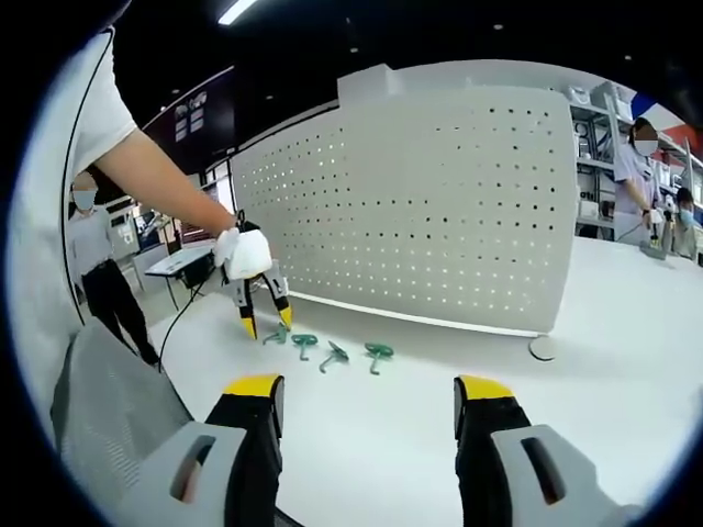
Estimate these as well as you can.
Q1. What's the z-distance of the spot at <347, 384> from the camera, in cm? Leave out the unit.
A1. 28.0

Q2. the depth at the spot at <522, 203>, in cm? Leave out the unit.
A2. 24.5

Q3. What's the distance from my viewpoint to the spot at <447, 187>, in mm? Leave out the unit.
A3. 290

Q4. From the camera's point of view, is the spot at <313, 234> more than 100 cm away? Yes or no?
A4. No.

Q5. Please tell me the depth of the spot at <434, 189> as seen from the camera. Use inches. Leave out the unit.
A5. 11.8

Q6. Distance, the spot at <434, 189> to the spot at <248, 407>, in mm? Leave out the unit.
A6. 318

